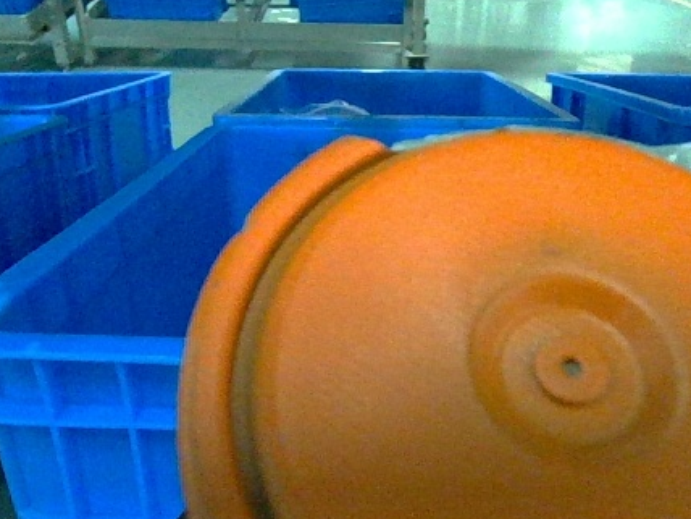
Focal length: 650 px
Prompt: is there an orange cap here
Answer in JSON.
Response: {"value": true}

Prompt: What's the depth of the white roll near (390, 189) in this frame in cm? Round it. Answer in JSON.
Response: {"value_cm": null}

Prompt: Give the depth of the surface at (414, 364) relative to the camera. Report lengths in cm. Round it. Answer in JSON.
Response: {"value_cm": 7}

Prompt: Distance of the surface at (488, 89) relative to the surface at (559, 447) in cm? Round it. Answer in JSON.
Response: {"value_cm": 97}

